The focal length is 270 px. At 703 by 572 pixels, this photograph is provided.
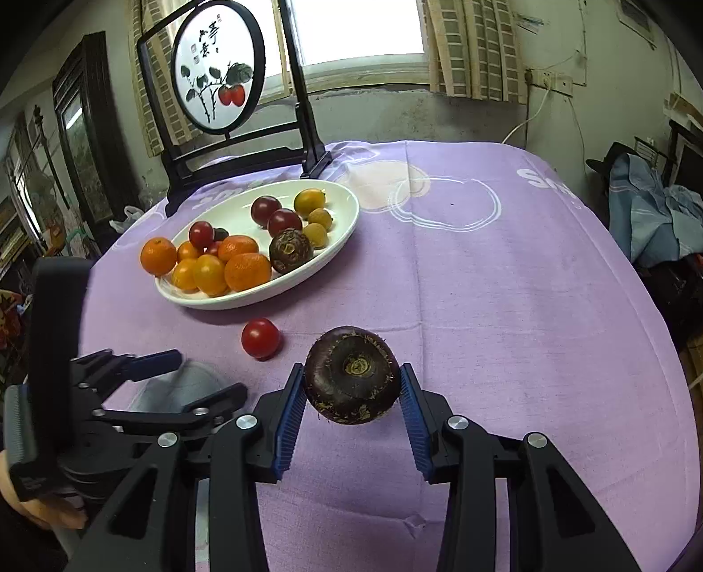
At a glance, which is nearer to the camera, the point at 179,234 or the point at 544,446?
the point at 544,446

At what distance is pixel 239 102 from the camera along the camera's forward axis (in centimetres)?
37.5

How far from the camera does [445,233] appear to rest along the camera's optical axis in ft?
0.91

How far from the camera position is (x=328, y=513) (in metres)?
0.12

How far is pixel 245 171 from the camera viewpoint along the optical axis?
49.6 centimetres

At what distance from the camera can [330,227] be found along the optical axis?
313 mm

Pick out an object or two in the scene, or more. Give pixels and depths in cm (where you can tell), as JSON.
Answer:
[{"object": "white plate", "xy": [348, 221]}, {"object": "dark chestnut", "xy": [352, 374], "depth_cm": 10.7}]

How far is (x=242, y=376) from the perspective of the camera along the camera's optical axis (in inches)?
7.57

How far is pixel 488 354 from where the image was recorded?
0.566 ft

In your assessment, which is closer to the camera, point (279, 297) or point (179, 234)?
point (279, 297)

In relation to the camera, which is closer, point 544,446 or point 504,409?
point 544,446

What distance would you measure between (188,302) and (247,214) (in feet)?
0.67

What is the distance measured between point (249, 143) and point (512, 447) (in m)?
1.32

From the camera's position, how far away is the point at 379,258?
0.885 feet

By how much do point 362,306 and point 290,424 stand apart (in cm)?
15.0

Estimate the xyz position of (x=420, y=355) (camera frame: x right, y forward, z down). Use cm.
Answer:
(4.9, 18.5, 4.9)

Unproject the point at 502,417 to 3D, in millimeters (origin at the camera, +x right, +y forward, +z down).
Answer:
(94, 137, 80)

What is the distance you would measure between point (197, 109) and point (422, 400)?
0.64 metres
